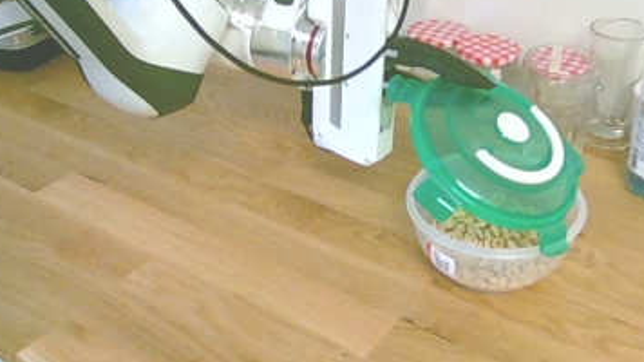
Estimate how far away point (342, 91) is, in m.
0.658
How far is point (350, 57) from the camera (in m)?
0.640
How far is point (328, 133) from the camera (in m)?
0.684
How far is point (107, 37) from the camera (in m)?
0.513
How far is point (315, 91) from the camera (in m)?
0.672
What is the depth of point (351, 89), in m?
0.652
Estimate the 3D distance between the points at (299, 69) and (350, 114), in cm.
6.3
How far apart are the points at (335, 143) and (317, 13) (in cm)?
12.9
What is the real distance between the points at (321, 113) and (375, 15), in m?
0.120
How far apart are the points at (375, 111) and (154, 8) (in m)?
0.208
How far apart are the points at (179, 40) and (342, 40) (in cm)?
14.0
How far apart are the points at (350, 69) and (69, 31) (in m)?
0.236
